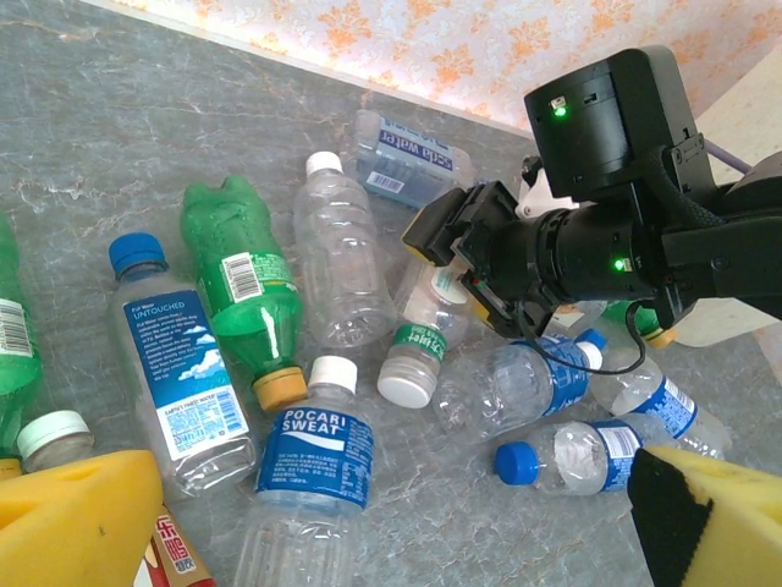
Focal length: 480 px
Q1. Nudging the yellow cap at pixel 281,388 sideways with fingers on its left side in the camera's view: toward the gripper or away from the gripper?
A1. toward the gripper

Q2. If a gradient fades the image to black at its top edge, which of the Pocari Sweat bottle at pixel 315,470 or the white cap at pixel 332,369 would be dimmed more?
A2. the white cap

Q3. Suppose the image is rotated 180 degrees. Which of the Pocari Sweat bottle at pixel 315,470 or the white cap at pixel 332,369 would end up nearer the bottom edge?
A3. the white cap

